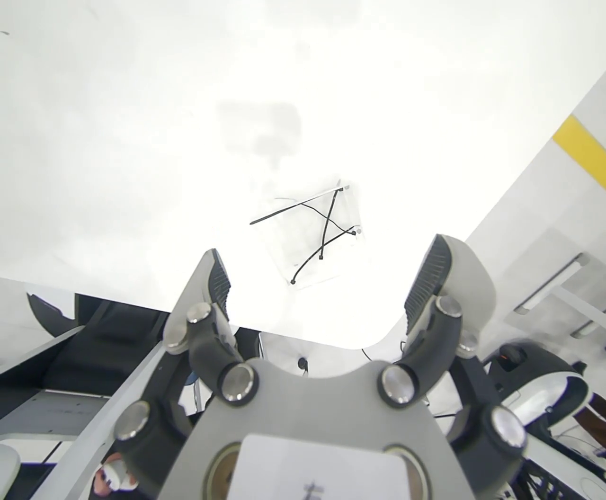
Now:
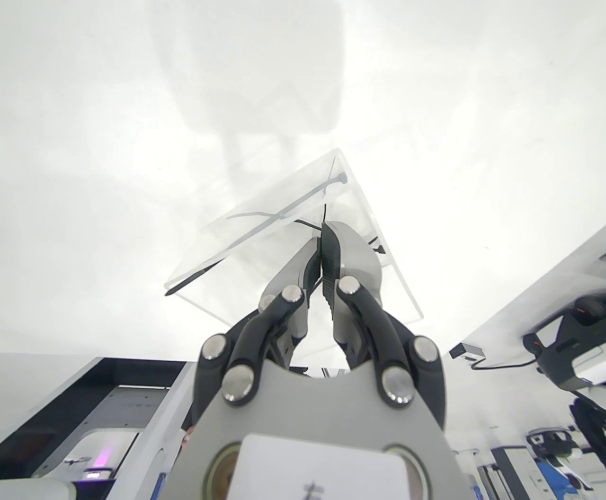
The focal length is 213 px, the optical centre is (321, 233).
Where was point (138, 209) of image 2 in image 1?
[226, 185]
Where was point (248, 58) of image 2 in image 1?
[312, 130]
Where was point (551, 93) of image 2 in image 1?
[429, 169]
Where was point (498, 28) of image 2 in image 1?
[407, 141]
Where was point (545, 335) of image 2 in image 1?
hidden
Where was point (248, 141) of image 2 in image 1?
[299, 162]
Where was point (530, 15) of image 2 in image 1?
[418, 139]
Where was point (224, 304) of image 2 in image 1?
[245, 262]
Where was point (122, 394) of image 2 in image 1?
[48, 399]
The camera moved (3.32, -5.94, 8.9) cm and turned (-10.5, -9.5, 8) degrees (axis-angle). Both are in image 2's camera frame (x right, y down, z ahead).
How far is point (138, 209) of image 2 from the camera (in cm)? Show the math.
Match in image 1: (226, 185)
Lens distortion: small
Corrected for the turn = (226, 185) rotated by (10.5, 9.5, -8) degrees = (254, 158)
Disparity in x = 254 - 138 = 116 px
Pixels from centre = 254 - 321 = -67 px
Depth = (focal length * move right - pixels from centre * move ahead) / disparity = (213 * 3.32 - (-67) * 8.9) / 116 = (707.16 - (-596.3)) / 116 = 1303.46 / 116 = 11.2 cm
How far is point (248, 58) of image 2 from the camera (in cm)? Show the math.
Match in image 1: (312, 130)
Lens distortion: small
Corrected for the turn = (312, 130) rotated by (10.5, 9.5, -8) degrees = (329, 76)
Disparity in x = 329 - 248 = 81 px
Pixels from centre = 329 - 321 = 8 px
Depth = (focal length * move right - pixels from centre * move ahead) / disparity = (213 * 3.32 - 8 * 8.9) / 81 = (707.16 - 71.2) / 81 = 635.96 / 81 = 7.9 cm
